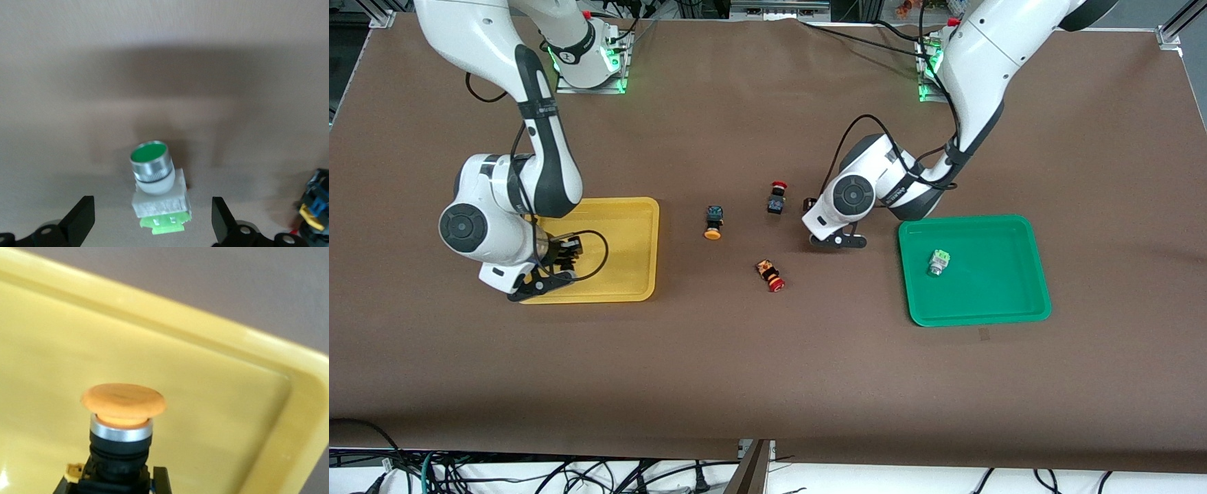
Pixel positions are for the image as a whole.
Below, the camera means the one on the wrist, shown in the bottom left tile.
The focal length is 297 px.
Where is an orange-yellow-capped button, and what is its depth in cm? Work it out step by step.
Position in the image: (123, 403)
Endpoints: (83, 405), (166, 405)
Size in pixels = 166 - 83 = 83 px
Actual size ≈ 3.9 cm
Distance from the camera = focal length * actual size / size in pixels = 297 * 3.9 / 83 = 14.0 cm
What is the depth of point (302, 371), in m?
0.198
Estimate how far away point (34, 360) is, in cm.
21.9
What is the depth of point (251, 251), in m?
0.194
